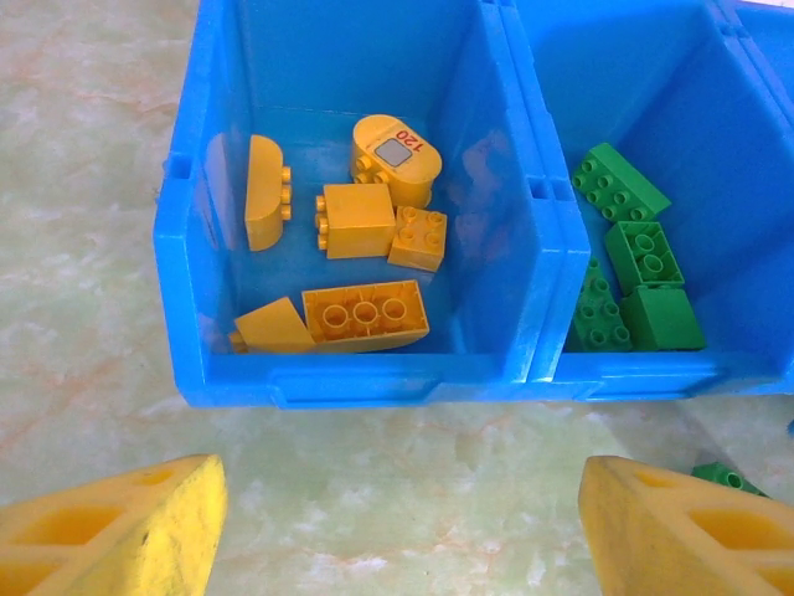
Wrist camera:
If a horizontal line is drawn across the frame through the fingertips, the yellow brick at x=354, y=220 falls above it.
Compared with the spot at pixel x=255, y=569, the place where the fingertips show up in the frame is higher.
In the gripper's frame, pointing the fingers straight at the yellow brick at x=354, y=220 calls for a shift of 1.1 in to the left and 0.9 in down.
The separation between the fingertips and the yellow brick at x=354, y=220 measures 7.7 in.
